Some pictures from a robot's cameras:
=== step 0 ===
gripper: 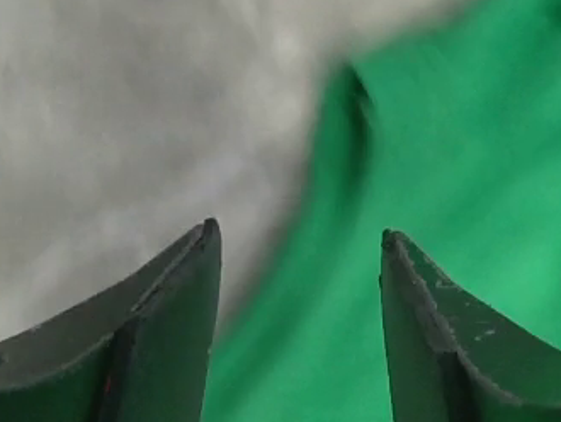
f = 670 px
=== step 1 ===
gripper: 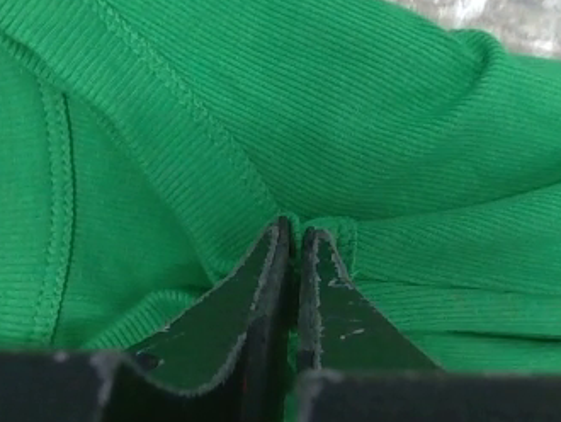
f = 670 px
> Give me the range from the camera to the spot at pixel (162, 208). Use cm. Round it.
17 centimeters
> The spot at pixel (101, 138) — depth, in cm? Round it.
16 centimeters
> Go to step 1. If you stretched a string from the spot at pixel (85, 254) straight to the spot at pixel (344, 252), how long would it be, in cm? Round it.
6 centimeters
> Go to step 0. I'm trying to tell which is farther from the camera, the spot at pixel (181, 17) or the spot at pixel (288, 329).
The spot at pixel (288, 329)
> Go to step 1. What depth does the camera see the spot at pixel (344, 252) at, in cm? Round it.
18 centimeters
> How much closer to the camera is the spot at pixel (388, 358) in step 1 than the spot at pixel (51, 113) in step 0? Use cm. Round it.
9 centimeters
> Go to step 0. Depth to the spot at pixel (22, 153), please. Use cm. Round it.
17 centimeters
